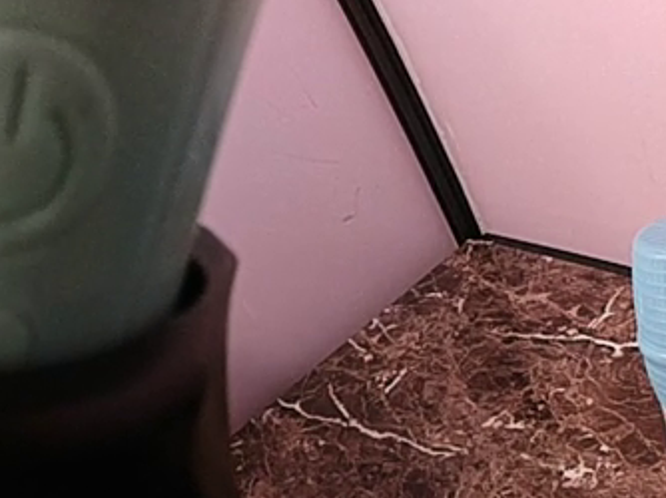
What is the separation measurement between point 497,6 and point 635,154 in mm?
207

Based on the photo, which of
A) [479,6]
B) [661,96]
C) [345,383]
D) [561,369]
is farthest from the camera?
[345,383]

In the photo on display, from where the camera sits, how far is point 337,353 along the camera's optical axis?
0.849 metres

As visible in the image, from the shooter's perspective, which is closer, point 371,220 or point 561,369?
point 561,369

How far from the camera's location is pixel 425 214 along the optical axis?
3.172 feet

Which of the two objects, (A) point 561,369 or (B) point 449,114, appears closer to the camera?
(A) point 561,369

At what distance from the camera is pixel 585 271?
0.748 meters

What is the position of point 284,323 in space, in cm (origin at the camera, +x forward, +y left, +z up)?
(87.7, 6.3, -9.6)

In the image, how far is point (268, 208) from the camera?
2.770 ft

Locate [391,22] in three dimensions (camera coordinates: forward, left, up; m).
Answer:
(0.844, -0.075, 0.291)

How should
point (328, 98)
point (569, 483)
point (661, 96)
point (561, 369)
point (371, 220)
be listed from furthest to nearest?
point (371, 220) → point (328, 98) → point (561, 369) → point (661, 96) → point (569, 483)

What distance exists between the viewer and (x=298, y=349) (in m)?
0.892

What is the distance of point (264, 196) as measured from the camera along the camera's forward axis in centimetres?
84.0

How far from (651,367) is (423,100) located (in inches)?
28.48

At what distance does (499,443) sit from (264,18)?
21.92 inches

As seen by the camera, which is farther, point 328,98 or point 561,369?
point 328,98

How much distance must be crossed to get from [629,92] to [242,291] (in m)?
0.505

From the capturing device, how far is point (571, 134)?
70.1 cm

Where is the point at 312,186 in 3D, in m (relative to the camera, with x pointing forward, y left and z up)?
(0.872, 0.027, 0.080)

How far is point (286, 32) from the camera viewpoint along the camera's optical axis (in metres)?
0.823

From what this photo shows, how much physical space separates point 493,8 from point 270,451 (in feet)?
1.780

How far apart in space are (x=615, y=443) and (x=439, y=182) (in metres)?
0.503

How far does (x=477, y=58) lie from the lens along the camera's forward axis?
754mm
